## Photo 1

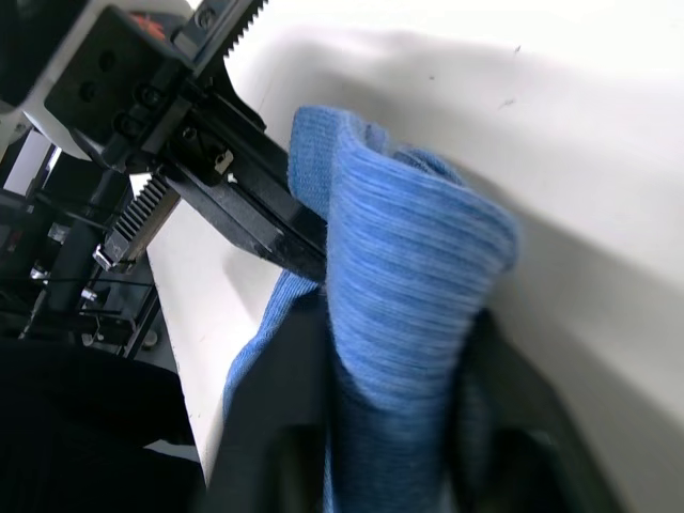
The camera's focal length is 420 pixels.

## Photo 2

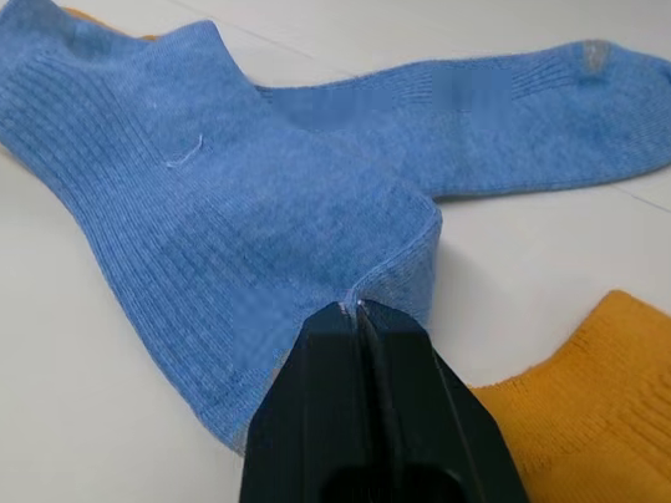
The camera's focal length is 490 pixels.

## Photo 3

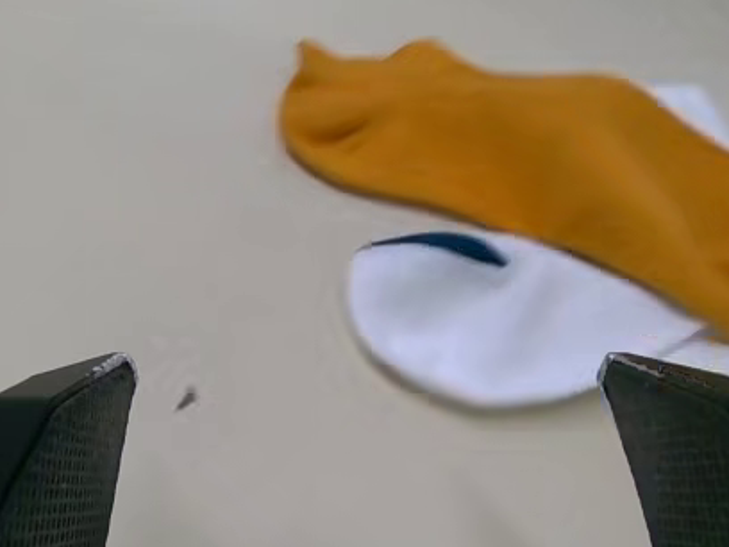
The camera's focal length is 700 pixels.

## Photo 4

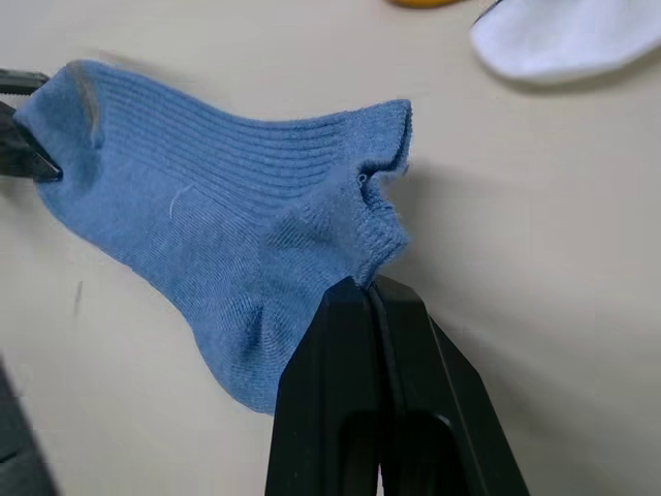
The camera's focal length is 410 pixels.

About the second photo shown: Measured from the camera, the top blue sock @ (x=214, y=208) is 0.131 m away.
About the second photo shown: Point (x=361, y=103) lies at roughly 0.195 m from the camera.
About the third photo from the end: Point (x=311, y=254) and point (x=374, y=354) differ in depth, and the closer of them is point (x=374, y=354).
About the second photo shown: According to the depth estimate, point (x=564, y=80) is 0.207 m from the camera.
